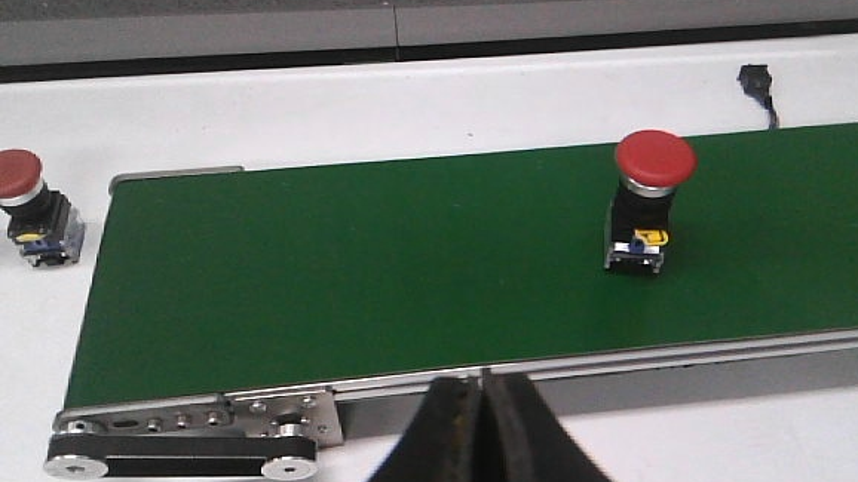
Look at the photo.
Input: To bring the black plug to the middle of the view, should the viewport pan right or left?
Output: Right.
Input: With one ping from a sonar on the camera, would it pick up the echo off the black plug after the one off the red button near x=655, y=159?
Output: Yes.
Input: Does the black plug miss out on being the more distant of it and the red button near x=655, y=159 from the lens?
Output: No.
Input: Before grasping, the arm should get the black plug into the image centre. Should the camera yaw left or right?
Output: Right.
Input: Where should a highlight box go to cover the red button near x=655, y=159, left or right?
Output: Right.
